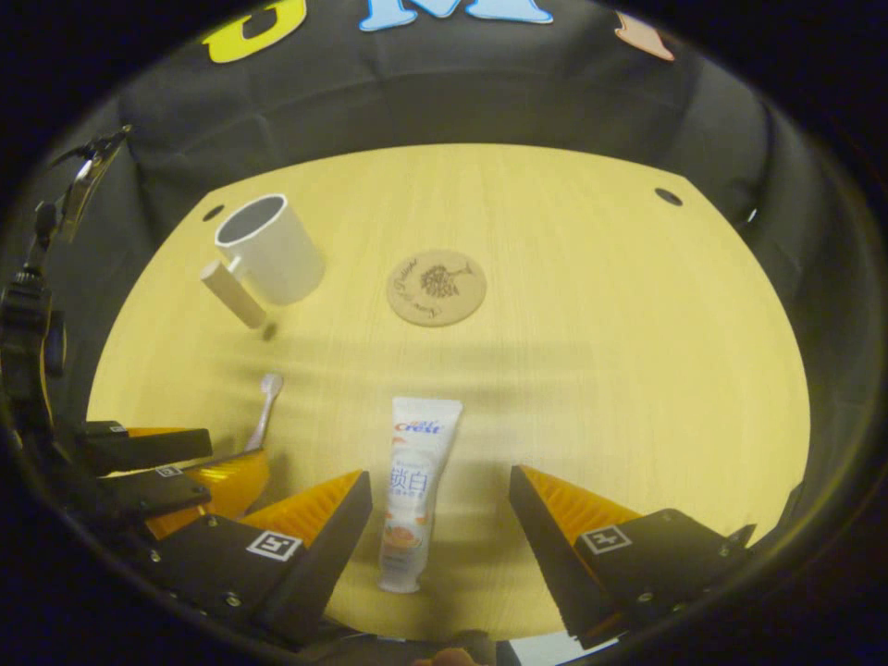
> For an arm entering from the left edge of the camera's view, which of the cup or the white toothpaste tube is first in line?
the cup
> Seen from the camera, does reaching the white toothpaste tube from its right put the hand between the cup and the white toothpaste tube?
no
> Cropping in from just one edge, from which edge, top or bottom, would the white toothpaste tube survive longer than the cup?
top
